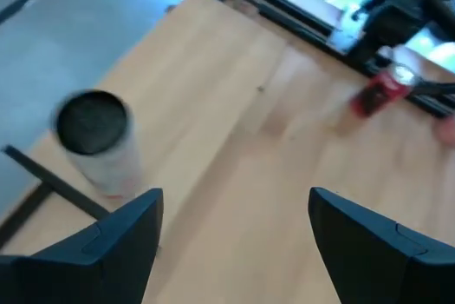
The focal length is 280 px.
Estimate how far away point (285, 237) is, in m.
0.497
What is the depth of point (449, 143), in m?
0.640
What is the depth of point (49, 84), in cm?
137.2
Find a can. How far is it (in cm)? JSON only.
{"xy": [390, 86], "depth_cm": 53.6}
